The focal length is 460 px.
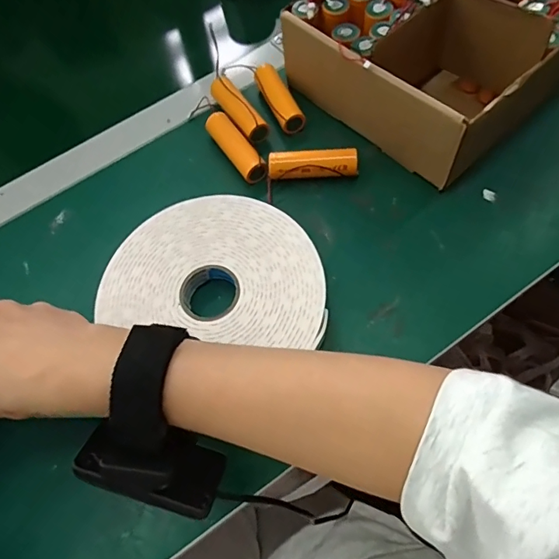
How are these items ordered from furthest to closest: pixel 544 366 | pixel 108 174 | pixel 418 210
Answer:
1. pixel 544 366
2. pixel 108 174
3. pixel 418 210

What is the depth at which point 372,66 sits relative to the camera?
327 millimetres

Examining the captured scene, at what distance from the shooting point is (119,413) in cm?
20.0

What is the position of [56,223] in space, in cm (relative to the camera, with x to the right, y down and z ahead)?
(-18.9, -4.7, 38.7)

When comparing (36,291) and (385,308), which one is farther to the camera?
(36,291)

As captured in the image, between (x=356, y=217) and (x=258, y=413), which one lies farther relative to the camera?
(x=356, y=217)

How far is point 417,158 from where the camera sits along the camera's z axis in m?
0.357

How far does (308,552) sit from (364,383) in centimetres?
30.8

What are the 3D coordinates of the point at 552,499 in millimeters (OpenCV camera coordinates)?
(89, 71, 148)

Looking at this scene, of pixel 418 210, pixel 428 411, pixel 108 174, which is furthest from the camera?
pixel 108 174

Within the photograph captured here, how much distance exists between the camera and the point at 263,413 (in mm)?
201

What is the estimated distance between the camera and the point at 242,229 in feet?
1.127

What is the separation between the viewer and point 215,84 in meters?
0.418

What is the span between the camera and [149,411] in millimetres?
201

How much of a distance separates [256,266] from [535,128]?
0.263 m

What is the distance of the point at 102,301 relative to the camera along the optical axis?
328mm

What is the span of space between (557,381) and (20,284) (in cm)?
79.4

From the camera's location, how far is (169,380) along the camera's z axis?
204 millimetres

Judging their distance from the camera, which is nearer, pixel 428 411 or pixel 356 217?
pixel 428 411

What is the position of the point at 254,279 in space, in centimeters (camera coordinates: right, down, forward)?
(-1.8, 0.0, 32.6)

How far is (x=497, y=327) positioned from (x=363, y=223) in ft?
1.893

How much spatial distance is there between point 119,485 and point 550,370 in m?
0.783

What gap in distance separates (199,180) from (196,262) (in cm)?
9.6
